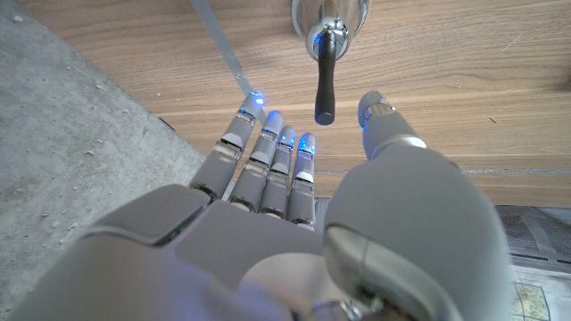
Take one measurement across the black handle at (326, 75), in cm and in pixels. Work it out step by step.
Physical size ≈ 8.2 cm
Edge pixels: (324, 125), (329, 31)
Size in the image = √((329 - 324)² + (125 - 31)²) = 94 px
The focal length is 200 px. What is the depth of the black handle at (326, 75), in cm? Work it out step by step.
Depth = focal length · physical size / size in the image = 200 · 8.2 / 94 = 17.4 cm
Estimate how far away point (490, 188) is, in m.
0.544
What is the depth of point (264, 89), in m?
0.307
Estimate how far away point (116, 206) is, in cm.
34.1
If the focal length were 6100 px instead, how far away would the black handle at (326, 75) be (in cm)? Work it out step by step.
Depth = focal length · physical size / size in the image = 6100 · 8.2 / 94 = 532.1 cm
